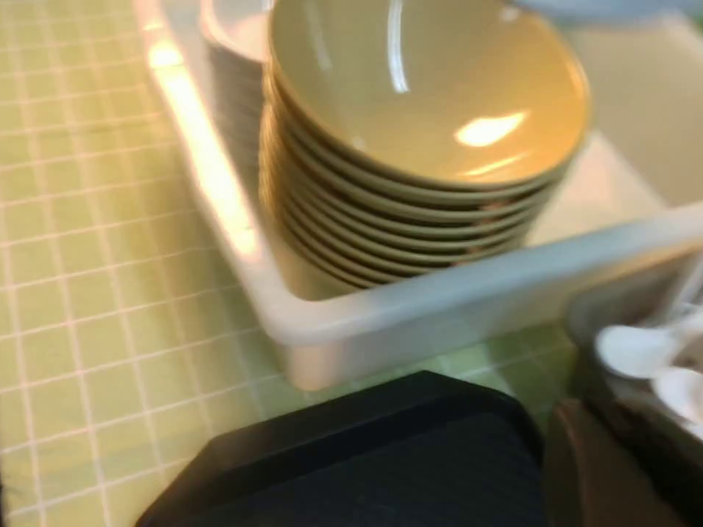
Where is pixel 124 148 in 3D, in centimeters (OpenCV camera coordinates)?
(-22.5, -11.4, 66.5)

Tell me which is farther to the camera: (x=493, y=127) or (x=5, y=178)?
(x=5, y=178)

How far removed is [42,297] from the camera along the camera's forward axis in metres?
0.547

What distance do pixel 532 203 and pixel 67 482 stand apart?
1.205ft

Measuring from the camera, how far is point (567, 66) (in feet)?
1.549

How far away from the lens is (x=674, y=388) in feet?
1.473

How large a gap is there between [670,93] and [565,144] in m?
0.319

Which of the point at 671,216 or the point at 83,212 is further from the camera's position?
the point at 83,212

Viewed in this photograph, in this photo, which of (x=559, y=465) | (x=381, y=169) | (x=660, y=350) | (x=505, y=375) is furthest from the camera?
(x=505, y=375)

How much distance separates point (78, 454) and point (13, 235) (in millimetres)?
218

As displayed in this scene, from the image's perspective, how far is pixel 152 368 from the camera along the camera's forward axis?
52.0 centimetres

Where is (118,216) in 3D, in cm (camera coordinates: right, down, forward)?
(-21.3, -4.3, 61.0)

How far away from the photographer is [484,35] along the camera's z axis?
0.502 m

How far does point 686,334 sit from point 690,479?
17.46 inches

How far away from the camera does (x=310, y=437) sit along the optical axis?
0.468m

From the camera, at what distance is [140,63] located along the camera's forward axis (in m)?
0.757

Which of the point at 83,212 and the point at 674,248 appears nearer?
the point at 674,248

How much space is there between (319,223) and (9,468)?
0.272 metres

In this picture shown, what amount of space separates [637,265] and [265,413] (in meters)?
0.310

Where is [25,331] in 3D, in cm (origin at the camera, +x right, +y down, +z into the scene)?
(-25.7, 5.4, 52.6)

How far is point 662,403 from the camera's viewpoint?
0.446 m

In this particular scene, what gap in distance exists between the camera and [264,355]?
539 millimetres

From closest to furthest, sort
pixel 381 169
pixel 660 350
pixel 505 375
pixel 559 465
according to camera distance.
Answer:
pixel 559 465 < pixel 381 169 < pixel 660 350 < pixel 505 375
